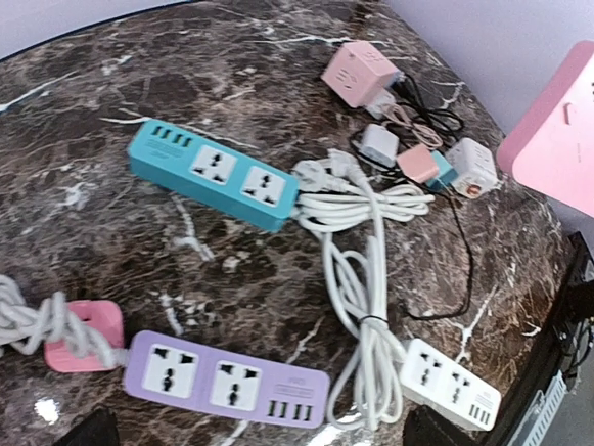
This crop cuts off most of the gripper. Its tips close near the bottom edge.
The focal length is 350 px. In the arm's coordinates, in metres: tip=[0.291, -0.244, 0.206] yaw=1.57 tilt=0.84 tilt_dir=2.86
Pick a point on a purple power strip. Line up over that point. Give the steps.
Purple power strip: at (177, 372)
Spot straight below the gripper: (201, 401)
Error right in the image ~ -0.018 m
Error up in the image ~ 0.021 m
Image right, in the arm's axes = (cos(yaw), sin(yaw)) = (cos(1.57), sin(1.57)) = (0.001, 1.000)
Image up, in the arm's axes = (-sin(yaw), cos(yaw)) = (-1.000, 0.001)
Move = error right * image right + error up * image up = -0.018 * (0.001, 1.000) + 0.021 * (-1.000, 0.001) = (-0.021, -0.018) m
Target = tip + move = (0.291, -0.244) + (-0.021, -0.018) = (0.270, -0.262) m
Length of the move = sqrt((-0.021)**2 + (-0.018)**2) = 0.028 m
Lined up to begin with (within 0.02 m)? 0.028 >= 0.02, so no
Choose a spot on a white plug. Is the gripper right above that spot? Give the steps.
White plug: at (436, 381)
Spot straight below the gripper: (201, 401)
Error right in the image ~ 0.223 m
Error up in the image ~ 0.003 m
Image right, in the arm's axes = (cos(yaw), sin(yaw)) = (cos(1.57), sin(1.57)) = (0.001, 1.000)
Image up, in the arm's axes = (-sin(yaw), cos(yaw)) = (-1.000, 0.001)
Move = error right * image right + error up * image up = 0.223 * (0.001, 1.000) + 0.003 * (-1.000, 0.001) = (-0.003, 0.223) m
Target = tip + move = (0.291, -0.244) + (-0.003, 0.223) = (0.288, -0.021) m
Length of the move = sqrt((-0.003)**2 + 0.223**2) = 0.223 m
Lined up (within 0.02 m)? 0.223 >= 0.02, so no
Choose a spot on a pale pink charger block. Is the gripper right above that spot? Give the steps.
Pale pink charger block: at (359, 72)
Spot straight below the gripper: (201, 401)
Error right in the image ~ 0.156 m
Error up in the image ~ 0.337 m
Image right, in the arm's axes = (cos(yaw), sin(yaw)) = (cos(1.57), sin(1.57)) = (0.001, 1.000)
Image up, in the arm's axes = (-sin(yaw), cos(yaw)) = (-1.000, 0.001)
Move = error right * image right + error up * image up = 0.156 * (0.001, 1.000) + 0.337 * (-1.000, 0.001) = (-0.337, 0.156) m
Target = tip + move = (0.291, -0.244) + (-0.337, 0.156) = (-0.046, -0.088) m
Length of the move = sqrt((-0.337)**2 + 0.156**2) = 0.371 m
Lined up (within 0.02 m)? 0.371 >= 0.02, so no
